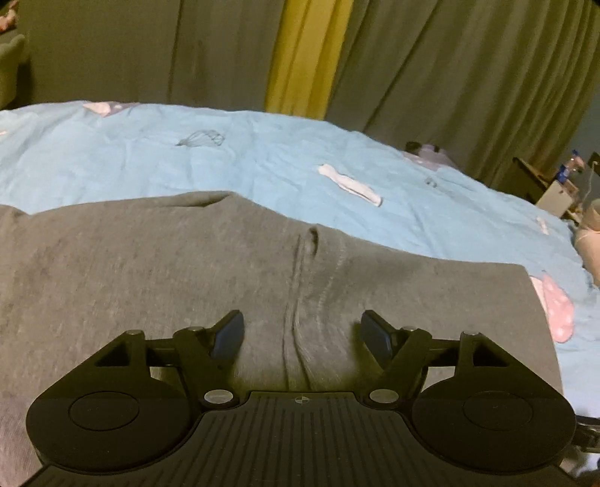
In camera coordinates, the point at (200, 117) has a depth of thirty-six centimetres.
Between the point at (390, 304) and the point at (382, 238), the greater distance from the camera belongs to the point at (382, 238).
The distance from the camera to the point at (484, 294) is twenty-two centimetres.
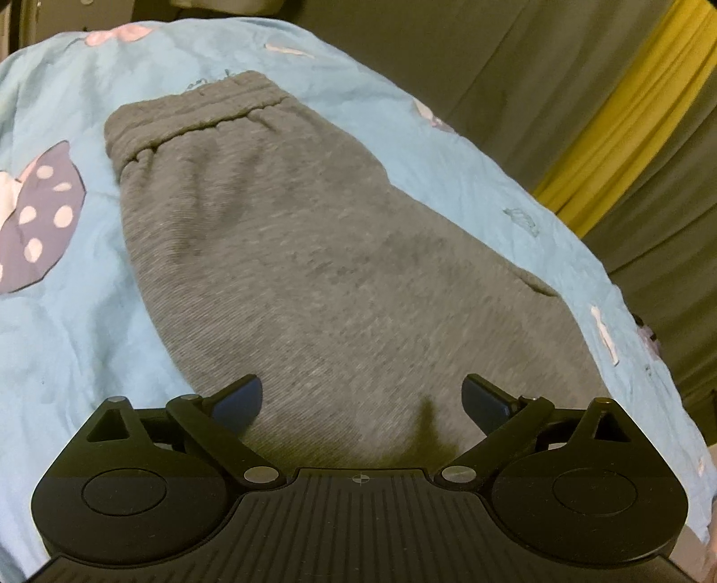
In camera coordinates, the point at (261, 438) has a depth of fourteen centimetres.
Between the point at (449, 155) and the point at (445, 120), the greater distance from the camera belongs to the point at (445, 120).
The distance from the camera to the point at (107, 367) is thirteen centimetres.
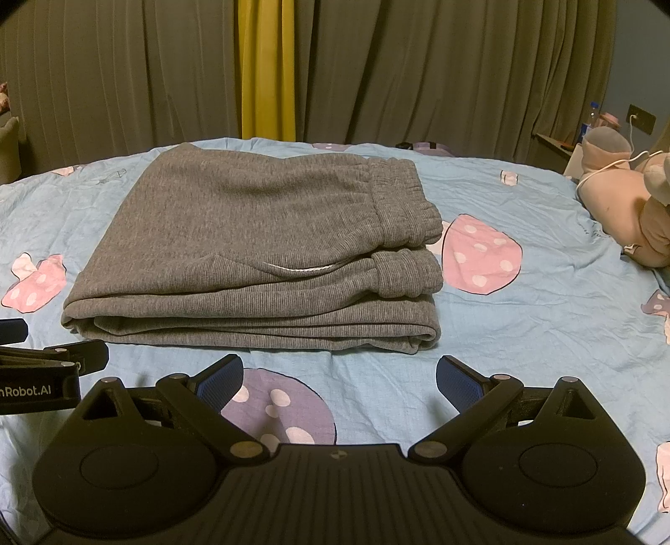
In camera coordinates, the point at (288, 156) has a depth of fifty centimetres.
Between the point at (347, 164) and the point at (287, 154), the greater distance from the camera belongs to the point at (287, 154).
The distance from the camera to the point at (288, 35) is eighty-two centimetres.
